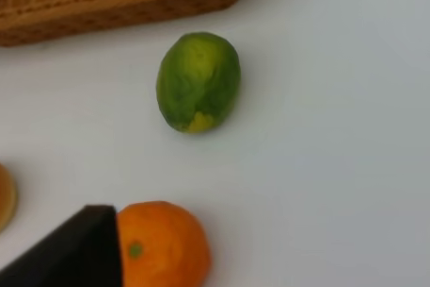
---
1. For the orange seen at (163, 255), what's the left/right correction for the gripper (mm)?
That's 83 mm left.
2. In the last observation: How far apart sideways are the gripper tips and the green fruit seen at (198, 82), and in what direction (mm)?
73 mm left or so.
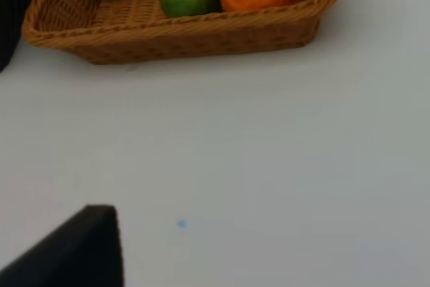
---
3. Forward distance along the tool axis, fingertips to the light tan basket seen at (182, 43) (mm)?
Roughly 410 mm ahead of the tips.
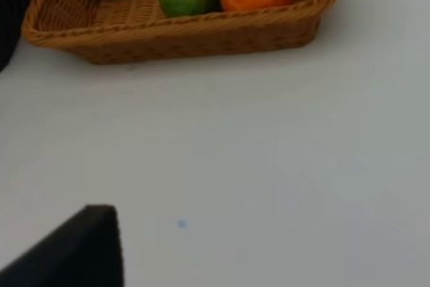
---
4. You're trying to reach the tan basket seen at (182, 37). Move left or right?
Pretty sure it's left.
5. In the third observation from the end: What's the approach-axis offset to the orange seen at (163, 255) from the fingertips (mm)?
Roughly 183 mm ahead of the tips.
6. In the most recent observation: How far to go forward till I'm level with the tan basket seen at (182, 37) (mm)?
I'd say 404 mm.
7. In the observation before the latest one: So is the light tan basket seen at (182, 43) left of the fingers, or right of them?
Left, no doubt.
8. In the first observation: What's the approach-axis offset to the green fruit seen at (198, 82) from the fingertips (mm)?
Roughly 288 mm ahead of the tips.
